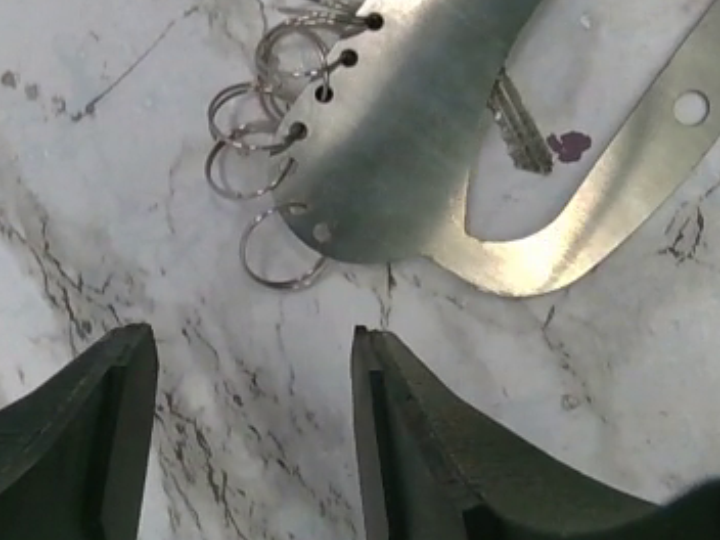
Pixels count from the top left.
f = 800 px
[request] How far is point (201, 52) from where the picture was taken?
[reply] 20.0 centimetres.
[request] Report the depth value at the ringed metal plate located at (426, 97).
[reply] 19.3 centimetres.
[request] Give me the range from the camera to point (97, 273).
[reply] 20.6 centimetres.
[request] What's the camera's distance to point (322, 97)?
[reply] 19.6 centimetres.
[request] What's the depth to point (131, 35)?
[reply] 20.1 centimetres.
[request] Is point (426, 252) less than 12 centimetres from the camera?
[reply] No.
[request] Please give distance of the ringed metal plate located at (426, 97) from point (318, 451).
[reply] 9.1 centimetres.
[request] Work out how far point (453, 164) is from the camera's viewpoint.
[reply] 19.4 centimetres.
